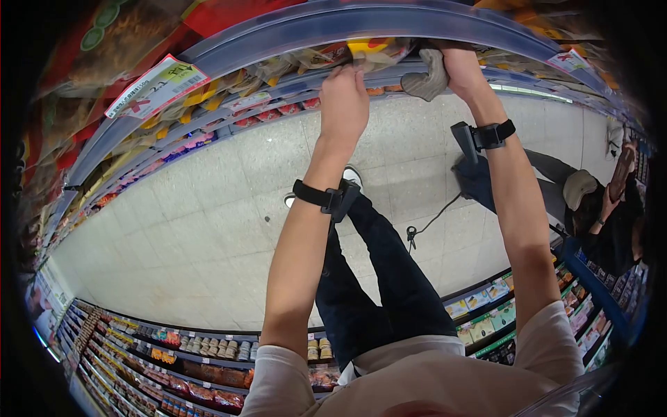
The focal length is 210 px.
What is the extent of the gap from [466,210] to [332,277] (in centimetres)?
114.6

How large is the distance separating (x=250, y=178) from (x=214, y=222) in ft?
1.418

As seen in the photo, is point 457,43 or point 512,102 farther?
point 512,102

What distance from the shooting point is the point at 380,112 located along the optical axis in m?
1.038

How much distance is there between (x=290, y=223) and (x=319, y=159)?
0.099 m

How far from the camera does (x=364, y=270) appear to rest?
4.768 ft

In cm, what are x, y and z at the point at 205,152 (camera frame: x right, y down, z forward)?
(-76.5, -31.5, 104.1)

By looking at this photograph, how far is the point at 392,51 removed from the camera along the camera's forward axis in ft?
0.706

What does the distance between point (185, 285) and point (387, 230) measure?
180.0cm

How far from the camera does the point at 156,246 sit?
4.164 ft

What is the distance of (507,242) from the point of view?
0.261 m

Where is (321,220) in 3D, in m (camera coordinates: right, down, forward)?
(-0.023, 0.019, 0.297)

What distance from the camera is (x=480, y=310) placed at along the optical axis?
58.00 inches

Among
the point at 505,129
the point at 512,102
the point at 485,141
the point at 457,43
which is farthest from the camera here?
the point at 512,102

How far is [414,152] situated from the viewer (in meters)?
1.146

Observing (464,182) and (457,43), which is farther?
(464,182)

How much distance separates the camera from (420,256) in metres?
1.454

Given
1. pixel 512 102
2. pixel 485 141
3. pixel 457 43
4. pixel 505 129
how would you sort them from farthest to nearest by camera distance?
pixel 512 102 > pixel 485 141 > pixel 505 129 > pixel 457 43

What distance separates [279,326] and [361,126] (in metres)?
0.301

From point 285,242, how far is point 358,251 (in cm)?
113.1

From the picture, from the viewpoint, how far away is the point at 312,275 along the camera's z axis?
0.296 m

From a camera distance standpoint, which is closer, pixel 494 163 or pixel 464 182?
pixel 494 163

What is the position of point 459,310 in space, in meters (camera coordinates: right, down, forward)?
(1.049, 0.891, 1.452)
